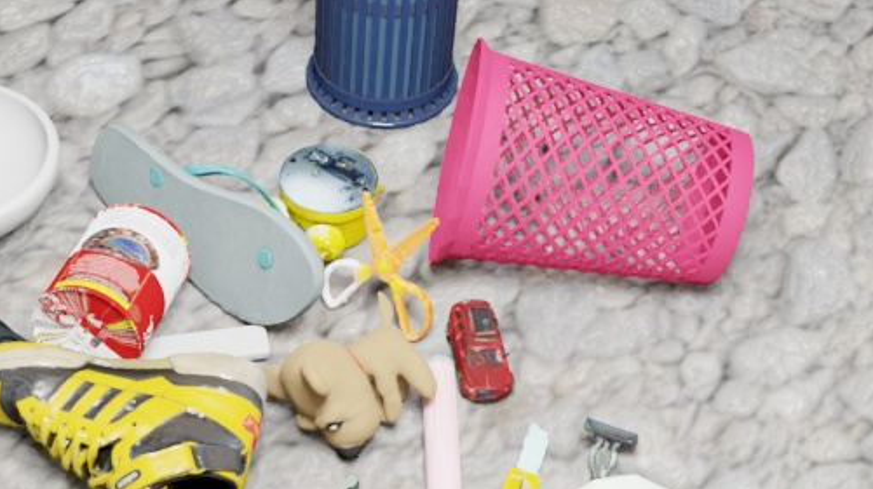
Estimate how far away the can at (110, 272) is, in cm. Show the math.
Edges: (156, 210), (75, 350)
True size across the view ≈ 12.3 cm
Apparent size = √((156 - 75)² + (350 - 210)²) = 162 px
Focal length ≈ 1600 px
Depth = focal length × true size / apparent size = 1600 × 12.3 / 162 = 121.5 cm
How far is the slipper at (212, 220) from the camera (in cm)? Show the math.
Edges: (103, 127), (305, 309)
True size across the view ≈ 22.0 cm
Apparent size = √((305 - 103)² + (309 - 127)²) = 272 px
Depth = focal length × true size / apparent size = 1600 × 22.0 / 272 = 129.4 cm
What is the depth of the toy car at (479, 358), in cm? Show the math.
Edges: (467, 300), (491, 403)
True size across the view ≈ 8.2 cm
Apparent size = √((491 - 467)² + (403 - 300)²) = 106 px
Depth = focal length × true size / apparent size = 1600 × 8.2 / 106 = 123.8 cm
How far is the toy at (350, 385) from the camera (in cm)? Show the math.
Edges: (297, 426), (416, 348)
True size across the view ≈ 10.5 cm
Apparent size = √((416 - 297)² + (426 - 348)²) = 142 px
Depth = focal length × true size / apparent size = 1600 × 10.5 / 142 = 118.3 cm
